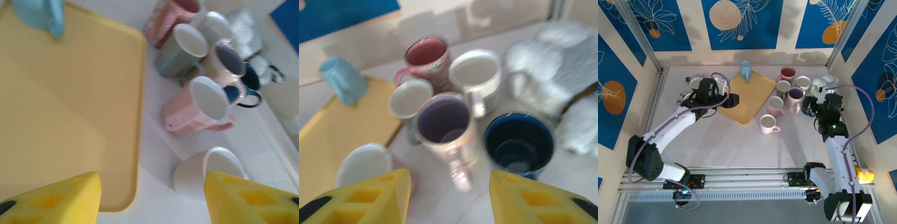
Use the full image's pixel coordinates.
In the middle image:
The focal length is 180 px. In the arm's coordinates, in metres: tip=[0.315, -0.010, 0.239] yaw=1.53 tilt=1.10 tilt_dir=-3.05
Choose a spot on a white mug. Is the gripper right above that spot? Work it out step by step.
White mug: pixel (474, 75)
Where the gripper would land: (487, 219)
Gap right in the picture ≈ 0.010 m (measured parallel to the ground, though from here the point appears left of the landing spot)
Gap up in the picture ≈ 0.195 m
Picture right, in the arm's axes = (cos(yaw), sin(yaw)) = (cos(1.53), sin(1.53)) = (0.041, 0.999)
Picture up, in the arm's axes = (-sin(yaw), cos(yaw)) = (-0.999, 0.041)
Move = gap right · picture right + gap up · picture up = 0.010 · (0.041, 0.999) + 0.195 · (-0.999, 0.041) = (-0.194, 0.018) m
Goal = tip + move = (0.315, -0.010) + (-0.194, 0.018) = (0.121, 0.008) m
Length of the move = √((-0.194)² + 0.018²) = 0.195 m
Lined up (within 0.02 m)? 0.195 ≥ 0.02, so no
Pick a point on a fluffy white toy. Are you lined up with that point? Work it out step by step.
Fluffy white toy: pixel (560, 61)
Where the gripper would land: (487, 219)
Gap right in the picture ≈ 0.136 m
Gap up in the picture ≈ 0.186 m
Picture right, in the arm's axes = (cos(yaw), sin(yaw)) = (cos(1.53), sin(1.53)) = (0.041, 0.999)
Picture up, in the arm's axes = (-sin(yaw), cos(yaw)) = (-0.999, 0.041)
Move = gap right · picture right + gap up · picture up = 0.136 · (0.041, 0.999) + 0.186 · (-0.999, 0.041) = (-0.180, 0.143) m
Goal = tip + move = (0.315, -0.010) + (-0.180, 0.143) = (0.135, 0.133) m
Length of the move = √((-0.180)² + 0.143²) = 0.230 m
Lined up (within 0.02 m)? 0.230 ≥ 0.02, so no
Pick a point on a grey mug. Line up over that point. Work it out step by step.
Grey mug: pixel (410, 98)
Where the gripper would land: (487, 219)
Gap right in the picture ≈ -0.109 m
Gap up in the picture ≈ 0.185 m
Picture right, in the arm's axes = (cos(yaw), sin(yaw)) = (cos(1.53), sin(1.53)) = (0.041, 0.999)
Picture up, in the arm's axes = (-sin(yaw), cos(yaw)) = (-0.999, 0.041)
Move = gap right · picture right + gap up · picture up = -0.109 · (0.041, 0.999) + 0.185 · (-0.999, 0.041) = (-0.189, -0.101) m
Goal = tip + move = (0.315, -0.010) + (-0.189, -0.101) = (0.126, -0.111) m
Length of the move = √((-0.189)² + (-0.101)²) = 0.214 m
Lined up before moving (within 0.02 m)? 0.214 ≥ 0.02, so no
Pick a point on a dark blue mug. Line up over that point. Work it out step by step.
Dark blue mug: pixel (518, 145)
Where the gripper would land: (487, 219)
Gap right in the picture ≈ 0.067 m
Gap up in the picture ≈ 0.108 m
Picture right, in the arm's axes = (cos(yaw), sin(yaw)) = (cos(1.53), sin(1.53)) = (0.041, 0.999)
Picture up, in the arm's axes = (-sin(yaw), cos(yaw)) = (-0.999, 0.041)
Move = gap right · picture right + gap up · picture up = 0.067 · (0.041, 0.999) + 0.108 · (-0.999, 0.041) = (-0.105, 0.071) m
Goal = tip + move = (0.315, -0.010) + (-0.105, 0.071) = (0.210, 0.061) m
Length of the move = √((-0.105)² + 0.071²) = 0.127 m
Lined up before moving (within 0.02 m)? 0.127 ≥ 0.02, so no
